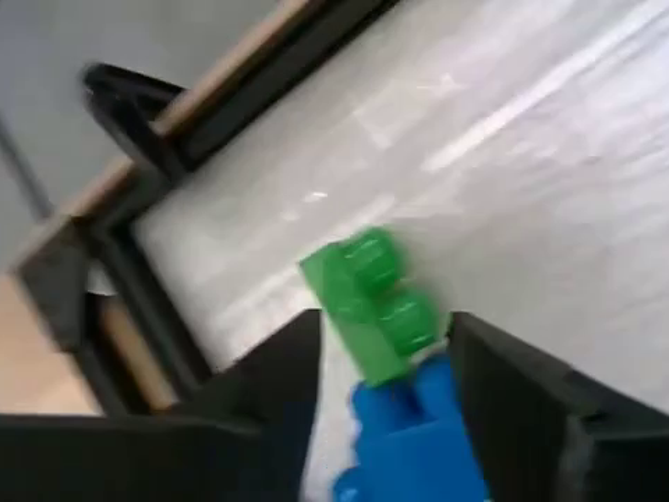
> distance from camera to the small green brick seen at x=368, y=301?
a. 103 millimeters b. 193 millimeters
b. 193 millimeters
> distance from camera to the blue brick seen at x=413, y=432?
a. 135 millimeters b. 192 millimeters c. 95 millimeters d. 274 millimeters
b. 192 millimeters
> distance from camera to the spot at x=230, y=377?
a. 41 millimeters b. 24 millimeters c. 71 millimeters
c. 71 millimeters
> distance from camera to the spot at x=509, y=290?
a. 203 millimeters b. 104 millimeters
a. 203 millimeters
